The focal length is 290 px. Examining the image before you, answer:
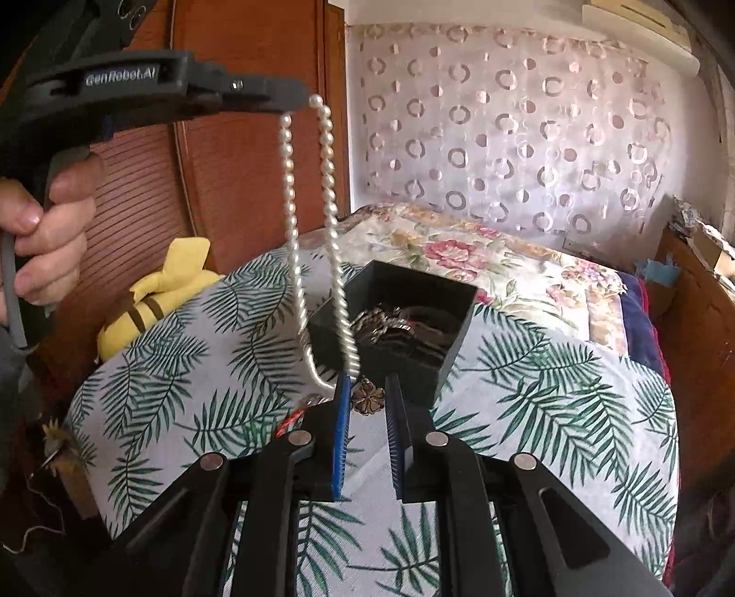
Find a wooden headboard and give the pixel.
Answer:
[239,183]

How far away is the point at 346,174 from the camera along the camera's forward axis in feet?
7.316

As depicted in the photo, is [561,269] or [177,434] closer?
[177,434]

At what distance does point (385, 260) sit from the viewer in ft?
3.399

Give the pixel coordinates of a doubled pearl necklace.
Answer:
[330, 151]

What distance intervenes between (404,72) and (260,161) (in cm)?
143.4

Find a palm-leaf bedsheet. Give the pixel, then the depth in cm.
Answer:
(532, 394), 23.4 cm

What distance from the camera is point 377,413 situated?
0.769 ft

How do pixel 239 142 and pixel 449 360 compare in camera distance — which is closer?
pixel 449 360

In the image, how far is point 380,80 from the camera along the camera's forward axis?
170.1 centimetres

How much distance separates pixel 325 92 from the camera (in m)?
1.070

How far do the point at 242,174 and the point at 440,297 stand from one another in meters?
0.927

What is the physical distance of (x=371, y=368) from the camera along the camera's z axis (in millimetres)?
239

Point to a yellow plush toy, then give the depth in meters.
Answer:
[154, 296], 0.557 meters

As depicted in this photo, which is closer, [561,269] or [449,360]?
[449,360]

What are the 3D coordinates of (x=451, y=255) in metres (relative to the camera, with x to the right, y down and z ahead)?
(0.329, -0.173, 1.097)

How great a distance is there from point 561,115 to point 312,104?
1.971 m

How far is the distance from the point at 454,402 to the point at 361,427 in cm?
8.7

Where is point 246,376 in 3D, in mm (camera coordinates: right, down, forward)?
(-125, 80, 272)

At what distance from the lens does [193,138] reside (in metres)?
0.687

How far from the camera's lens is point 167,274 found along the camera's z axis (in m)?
0.551
